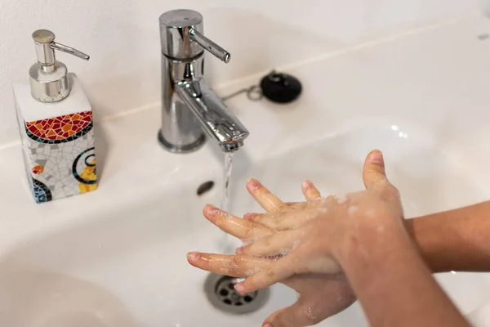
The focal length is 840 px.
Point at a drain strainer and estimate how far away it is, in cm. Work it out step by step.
Position in the image: (231, 296)
Endpoints: (204, 285), (263, 304)
Size in pixels = √((263 - 204)² + (304 - 285)²) = 62 px
Actual size ≈ 6.5 cm
Depth = focal length × actual size / size in pixels = 840 × 6.5 / 62 = 88.1 cm
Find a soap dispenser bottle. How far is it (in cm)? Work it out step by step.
Position in the image: (55, 126)
Endpoints: (44, 29), (64, 196)
Size in pixels = √((64 - 44)² + (196 - 29)²) = 168 px
Actual size ≈ 15.3 cm
Depth = focal length × actual size / size in pixels = 840 × 15.3 / 168 = 76.5 cm
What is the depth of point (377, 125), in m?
0.939
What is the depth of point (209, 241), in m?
0.907
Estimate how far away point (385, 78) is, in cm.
99.0
